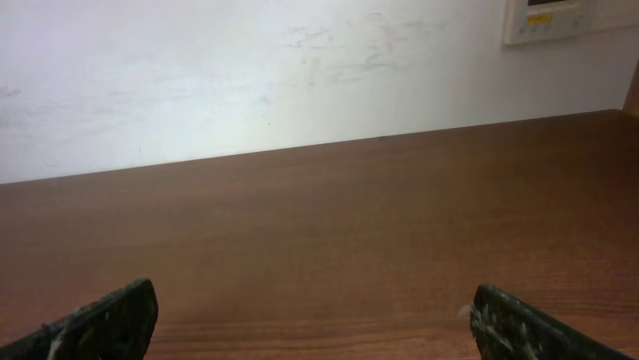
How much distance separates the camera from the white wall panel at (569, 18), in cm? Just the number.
52.1

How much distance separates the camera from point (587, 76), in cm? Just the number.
57.1

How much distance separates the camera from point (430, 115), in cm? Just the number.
60.5

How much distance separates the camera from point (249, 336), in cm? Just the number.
28.2

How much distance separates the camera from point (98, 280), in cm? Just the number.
36.9

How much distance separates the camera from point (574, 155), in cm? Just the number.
47.4

